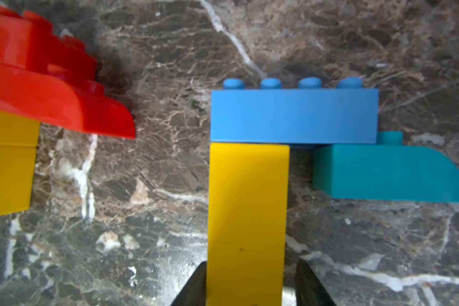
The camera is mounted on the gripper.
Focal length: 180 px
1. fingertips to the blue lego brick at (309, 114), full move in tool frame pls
right: 2.2 centimeters; up: 7.3 centimeters; forward: 0.9 centimeters
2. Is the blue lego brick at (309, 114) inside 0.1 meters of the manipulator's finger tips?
yes
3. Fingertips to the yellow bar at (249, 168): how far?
5.4 centimeters
